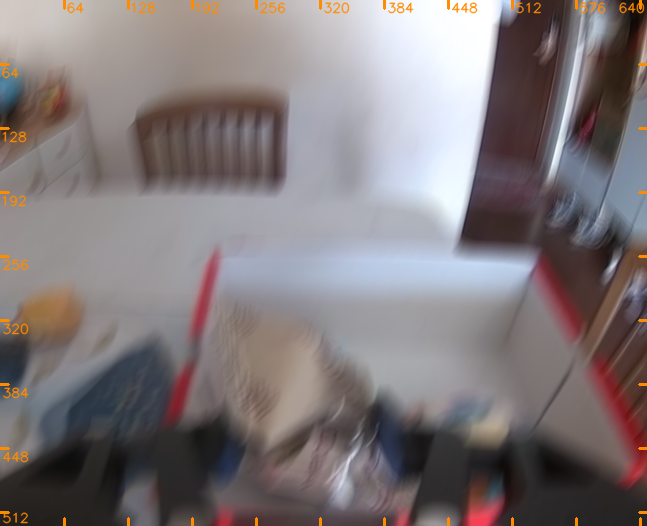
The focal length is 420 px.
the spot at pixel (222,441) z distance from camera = 9.8 cm
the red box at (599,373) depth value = 23.1 cm
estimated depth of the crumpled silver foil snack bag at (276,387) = 11.5 cm
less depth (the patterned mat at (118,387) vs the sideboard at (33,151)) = The patterned mat
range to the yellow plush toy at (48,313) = 34.9 cm
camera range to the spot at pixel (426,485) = 6.6 cm
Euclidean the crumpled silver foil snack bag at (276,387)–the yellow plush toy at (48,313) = 34.7 cm
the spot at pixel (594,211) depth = 221.8 cm
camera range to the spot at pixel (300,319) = 35.9 cm
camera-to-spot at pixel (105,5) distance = 97.6 cm
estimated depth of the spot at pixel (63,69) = 107.9 cm
